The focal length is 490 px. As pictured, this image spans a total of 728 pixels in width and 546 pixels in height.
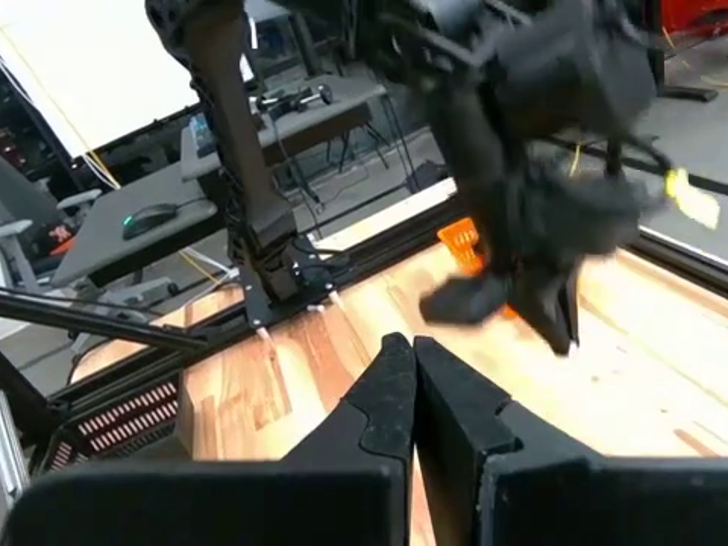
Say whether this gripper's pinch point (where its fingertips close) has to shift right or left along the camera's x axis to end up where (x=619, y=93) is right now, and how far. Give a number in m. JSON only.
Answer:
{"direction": "right", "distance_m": 0.125}

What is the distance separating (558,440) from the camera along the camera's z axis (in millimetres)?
62

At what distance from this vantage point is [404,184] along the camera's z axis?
3.158 meters

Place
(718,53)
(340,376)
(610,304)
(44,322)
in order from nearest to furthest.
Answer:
(610,304), (340,376), (44,322), (718,53)

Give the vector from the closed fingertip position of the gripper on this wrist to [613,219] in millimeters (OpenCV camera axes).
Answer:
(134, -50, 175)

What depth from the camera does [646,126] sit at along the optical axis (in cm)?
268.5

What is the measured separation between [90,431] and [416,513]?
40.1 centimetres

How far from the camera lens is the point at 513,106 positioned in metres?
0.280

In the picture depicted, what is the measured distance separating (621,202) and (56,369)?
2.908 metres

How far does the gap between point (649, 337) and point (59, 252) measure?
9.256 feet

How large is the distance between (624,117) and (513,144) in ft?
0.202

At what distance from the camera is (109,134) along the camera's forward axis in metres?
2.926

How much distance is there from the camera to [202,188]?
3.318 ft

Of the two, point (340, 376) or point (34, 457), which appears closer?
point (340, 376)

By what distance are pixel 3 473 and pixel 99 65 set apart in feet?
9.218

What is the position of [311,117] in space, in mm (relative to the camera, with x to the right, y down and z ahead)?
(-109, -326, 1029)

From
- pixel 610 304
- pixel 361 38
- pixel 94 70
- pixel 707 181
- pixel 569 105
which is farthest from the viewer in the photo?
pixel 94 70

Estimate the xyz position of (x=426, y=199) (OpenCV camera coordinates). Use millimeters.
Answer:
(106, -124, 826)

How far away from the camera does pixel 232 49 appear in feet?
1.519

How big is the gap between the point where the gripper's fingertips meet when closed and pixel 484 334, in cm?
42.6

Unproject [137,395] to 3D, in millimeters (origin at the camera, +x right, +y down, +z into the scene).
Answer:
(-263, 142, 570)

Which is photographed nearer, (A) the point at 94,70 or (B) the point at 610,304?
(B) the point at 610,304

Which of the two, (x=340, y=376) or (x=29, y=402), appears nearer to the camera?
(x=340, y=376)

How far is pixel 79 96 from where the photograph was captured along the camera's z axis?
9.060ft

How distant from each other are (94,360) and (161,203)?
40.3cm

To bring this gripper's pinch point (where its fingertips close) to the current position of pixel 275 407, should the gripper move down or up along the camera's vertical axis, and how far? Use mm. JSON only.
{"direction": "down", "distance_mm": 129}

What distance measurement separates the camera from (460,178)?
0.322 metres
